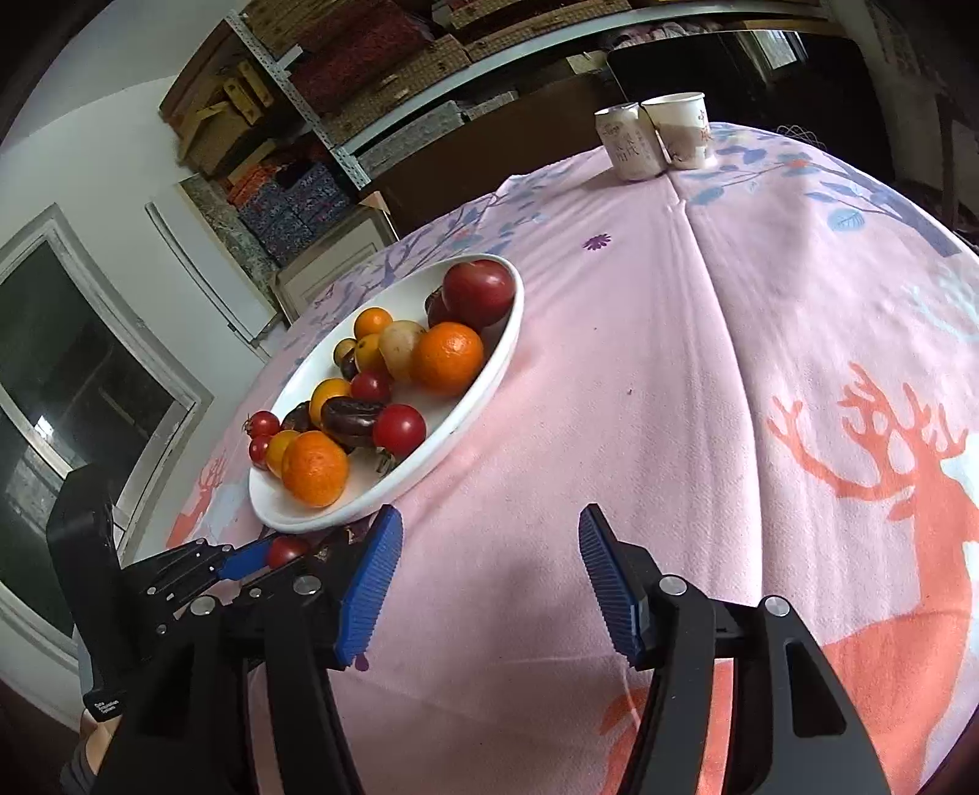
Operator: What gripper opening do I need for the dark fruit located at 477,291? Give it in centimetres.
Robot: approximately 4.2 cm
Operator: Could you check which is nearer to the camera, the plate located at 405,299 or the tomato located at 399,428?
Robot: the tomato
Operator: which of the dark fruit located at 477,291 and the yellow fruit located at 335,384 does the camera see from farther away
Robot: the yellow fruit
